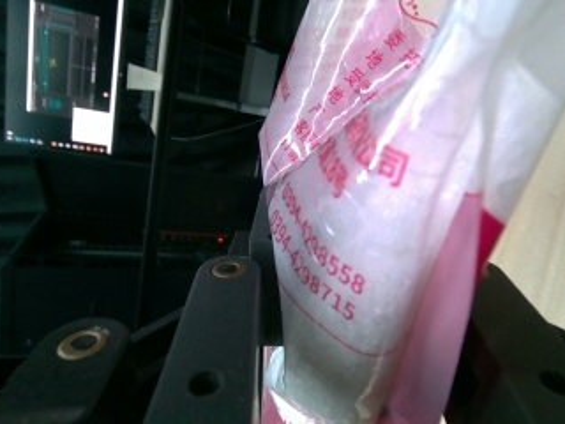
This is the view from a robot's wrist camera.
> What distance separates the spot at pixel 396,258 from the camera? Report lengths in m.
0.061
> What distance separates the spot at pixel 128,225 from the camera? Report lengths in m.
2.402
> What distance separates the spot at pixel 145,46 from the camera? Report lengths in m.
2.009
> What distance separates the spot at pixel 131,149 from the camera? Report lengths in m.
2.127
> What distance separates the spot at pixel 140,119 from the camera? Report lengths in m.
2.079
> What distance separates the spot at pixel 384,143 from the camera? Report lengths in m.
0.062
